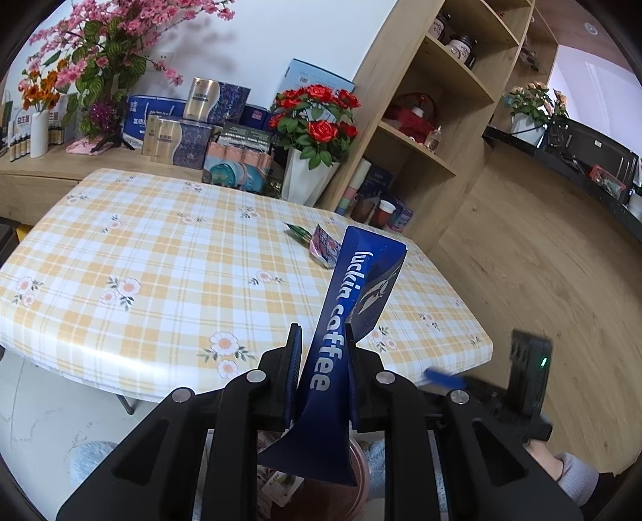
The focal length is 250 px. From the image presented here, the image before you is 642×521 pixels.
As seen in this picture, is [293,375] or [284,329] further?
[284,329]

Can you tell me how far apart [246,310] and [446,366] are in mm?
426

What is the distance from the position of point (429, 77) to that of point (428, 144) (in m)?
0.376

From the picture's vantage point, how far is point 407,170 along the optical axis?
1.086 metres

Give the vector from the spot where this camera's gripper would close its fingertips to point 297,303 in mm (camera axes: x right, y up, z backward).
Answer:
(-37, -29, -292)

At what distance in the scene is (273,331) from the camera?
353 millimetres

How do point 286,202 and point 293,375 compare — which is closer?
point 293,375

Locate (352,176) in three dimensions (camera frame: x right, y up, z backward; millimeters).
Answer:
(111, 304, -796)

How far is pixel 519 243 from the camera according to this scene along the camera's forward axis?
0.658 meters

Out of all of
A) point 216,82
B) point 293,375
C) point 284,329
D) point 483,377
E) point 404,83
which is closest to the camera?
point 293,375

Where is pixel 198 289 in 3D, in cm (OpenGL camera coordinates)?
(-18.7, -3.6, -35.1)

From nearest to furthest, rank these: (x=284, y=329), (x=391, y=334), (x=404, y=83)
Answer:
(x=284, y=329) → (x=391, y=334) → (x=404, y=83)

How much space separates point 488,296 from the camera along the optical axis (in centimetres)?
75.2

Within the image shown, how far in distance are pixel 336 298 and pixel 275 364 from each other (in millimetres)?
49

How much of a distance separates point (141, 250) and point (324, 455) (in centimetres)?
42.6

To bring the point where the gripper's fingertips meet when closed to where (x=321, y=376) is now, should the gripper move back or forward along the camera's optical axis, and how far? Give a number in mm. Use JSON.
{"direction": "back", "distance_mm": 36}

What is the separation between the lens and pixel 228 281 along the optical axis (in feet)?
1.284

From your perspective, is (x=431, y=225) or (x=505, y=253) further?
(x=431, y=225)

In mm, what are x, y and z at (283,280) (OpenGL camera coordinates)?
(-67, -26, -454)

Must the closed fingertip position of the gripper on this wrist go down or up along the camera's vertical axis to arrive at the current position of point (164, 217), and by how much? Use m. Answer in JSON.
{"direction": "up", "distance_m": 0.139}

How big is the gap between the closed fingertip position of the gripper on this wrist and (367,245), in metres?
0.055

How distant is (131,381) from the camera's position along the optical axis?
0.205 m

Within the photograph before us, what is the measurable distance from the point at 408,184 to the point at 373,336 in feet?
2.901

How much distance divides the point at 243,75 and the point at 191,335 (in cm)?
96.9

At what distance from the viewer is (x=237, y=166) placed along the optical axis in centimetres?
65.2

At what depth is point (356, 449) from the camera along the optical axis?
378 millimetres

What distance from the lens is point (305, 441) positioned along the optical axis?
3.08 inches
